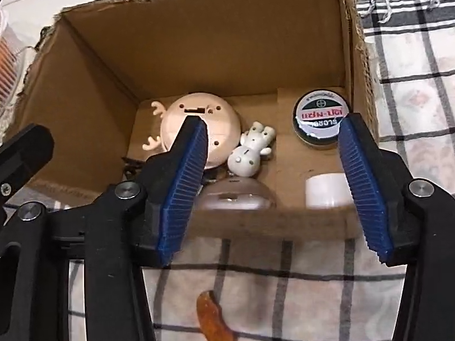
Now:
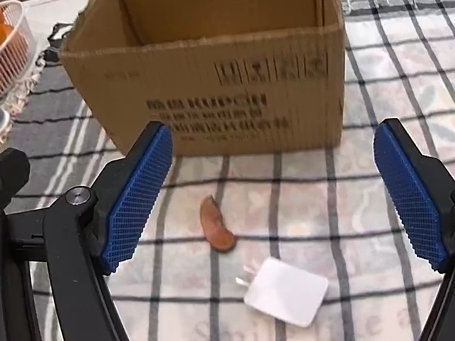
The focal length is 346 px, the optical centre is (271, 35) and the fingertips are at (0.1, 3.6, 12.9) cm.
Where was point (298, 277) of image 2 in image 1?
out of view
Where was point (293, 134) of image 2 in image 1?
[307, 221]
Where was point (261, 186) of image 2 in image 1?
[266, 279]
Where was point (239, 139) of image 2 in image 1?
[243, 220]
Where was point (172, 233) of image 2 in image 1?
[169, 320]
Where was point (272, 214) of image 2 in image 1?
[277, 313]
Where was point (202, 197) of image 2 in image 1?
[199, 288]
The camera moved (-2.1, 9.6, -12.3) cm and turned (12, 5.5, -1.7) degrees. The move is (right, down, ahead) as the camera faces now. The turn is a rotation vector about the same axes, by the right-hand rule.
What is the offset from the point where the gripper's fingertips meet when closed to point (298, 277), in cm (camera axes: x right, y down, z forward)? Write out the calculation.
Same point in image 1: out of view, so can't triangulate
Depth by eye ≈ 21.0 cm
Right of the camera ≈ 2.0 cm
Down from the camera ≈ 18.0 cm
Offset = (right, down, depth) − fingertips = (2.0, 18.0, 21.0) − (0.1, 3.6, 12.9) = (1.9, 14.4, 8.1) cm
If I closed now, would that point be between the fingertips? no
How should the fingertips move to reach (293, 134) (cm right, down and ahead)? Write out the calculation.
Same point in image 1: (307, 221)
Lens distortion: too large to triangulate
Depth by eye ≈ 30.4 cm
Right of the camera ≈ 1.9 cm
Down from the camera ≈ 9.0 cm
Offset = (right, down, depth) − fingertips = (1.9, 9.0, 30.4) − (0.1, 3.6, 12.9) = (1.8, 5.4, 17.5) cm
If I closed now, would that point be between the fingertips? no
